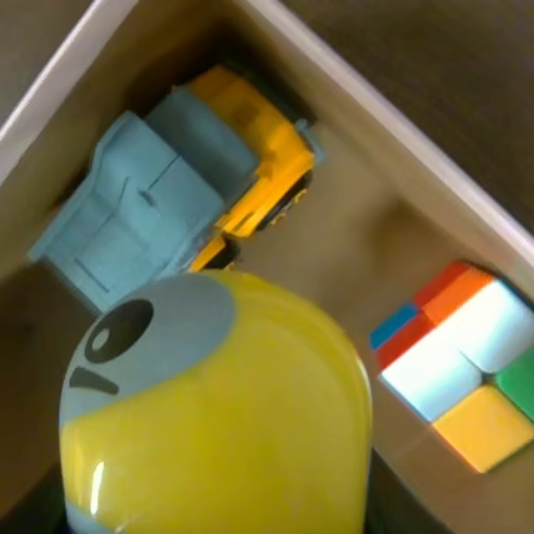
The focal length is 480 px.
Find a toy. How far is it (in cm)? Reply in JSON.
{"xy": [215, 420], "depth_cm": 5.6}
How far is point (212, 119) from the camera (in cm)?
15.7
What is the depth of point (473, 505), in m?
0.160
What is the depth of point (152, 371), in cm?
6.3
